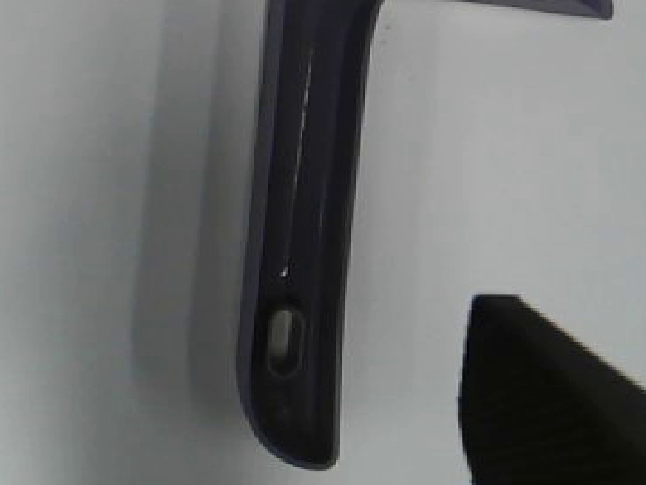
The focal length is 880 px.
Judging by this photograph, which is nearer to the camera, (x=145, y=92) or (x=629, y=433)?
(x=629, y=433)

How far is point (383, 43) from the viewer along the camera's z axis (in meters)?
0.286

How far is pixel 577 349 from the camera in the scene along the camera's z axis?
0.354 ft

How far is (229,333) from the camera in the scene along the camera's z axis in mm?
277

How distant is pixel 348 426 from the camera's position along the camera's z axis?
29.0cm

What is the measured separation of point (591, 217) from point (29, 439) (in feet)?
0.633

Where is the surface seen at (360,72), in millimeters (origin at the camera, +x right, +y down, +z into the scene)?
(12, -54, 278)

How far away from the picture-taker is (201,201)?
272 mm

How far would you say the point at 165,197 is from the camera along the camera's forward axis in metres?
0.269

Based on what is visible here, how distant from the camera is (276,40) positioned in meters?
0.268

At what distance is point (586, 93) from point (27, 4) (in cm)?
18.5

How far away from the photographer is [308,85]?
269mm

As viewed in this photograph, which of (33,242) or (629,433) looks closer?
(629,433)

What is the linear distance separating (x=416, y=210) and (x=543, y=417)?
0.190 metres

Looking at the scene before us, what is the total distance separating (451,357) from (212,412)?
0.080 meters

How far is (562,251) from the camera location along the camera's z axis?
307mm

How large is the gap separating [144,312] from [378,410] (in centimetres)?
8.1

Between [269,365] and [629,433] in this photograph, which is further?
[269,365]

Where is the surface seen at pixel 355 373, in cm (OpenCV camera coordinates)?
(1.0, 4.1, 29.0)

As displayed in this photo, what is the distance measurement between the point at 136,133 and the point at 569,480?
0.637ft

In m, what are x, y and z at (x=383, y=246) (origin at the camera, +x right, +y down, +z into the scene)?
(0.019, 0.001, 0.289)
